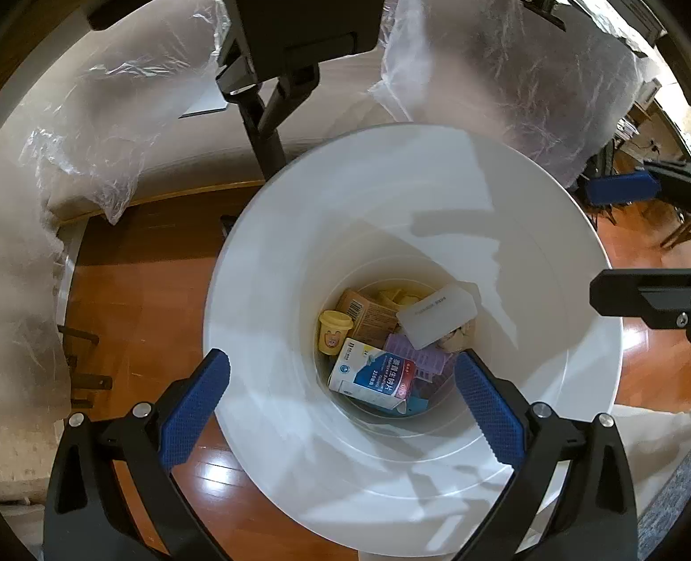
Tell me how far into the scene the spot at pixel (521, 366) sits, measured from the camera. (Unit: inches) It's about 8.1 inches away.
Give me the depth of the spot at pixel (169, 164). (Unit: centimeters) I'd say 56.9 centimeters.
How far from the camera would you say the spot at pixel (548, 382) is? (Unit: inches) The camera is 6.7 inches from the spot at pixel (548, 382).
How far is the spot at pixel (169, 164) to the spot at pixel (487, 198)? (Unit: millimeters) roughly 735 millimeters
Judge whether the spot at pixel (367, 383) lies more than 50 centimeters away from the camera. No.
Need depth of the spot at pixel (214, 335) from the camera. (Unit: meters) Close to 0.119 meters.
